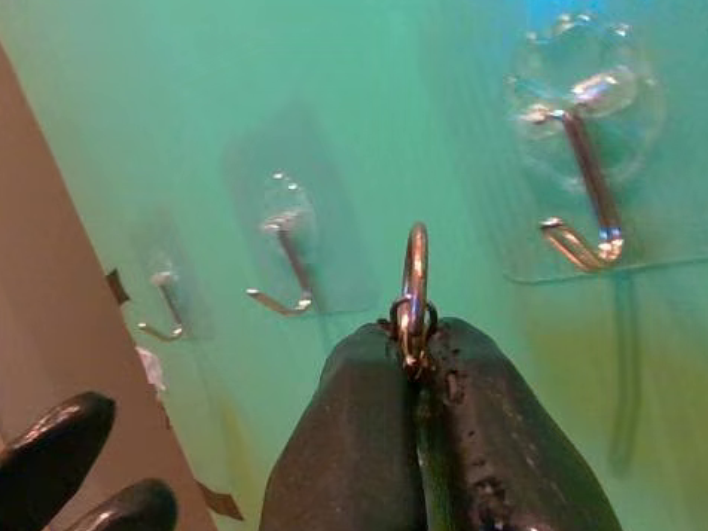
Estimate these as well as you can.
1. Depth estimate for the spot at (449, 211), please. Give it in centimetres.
15.7 centimetres from the camera.
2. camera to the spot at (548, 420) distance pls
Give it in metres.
Estimated at 0.070 metres.
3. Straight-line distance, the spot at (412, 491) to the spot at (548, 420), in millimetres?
Straight line: 20 millimetres.
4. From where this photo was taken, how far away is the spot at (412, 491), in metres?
The spot at (412, 491) sits about 0.061 metres away.
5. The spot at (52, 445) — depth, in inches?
The spot at (52, 445) sits about 9.0 inches away.
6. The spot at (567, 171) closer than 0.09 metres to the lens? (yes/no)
No.
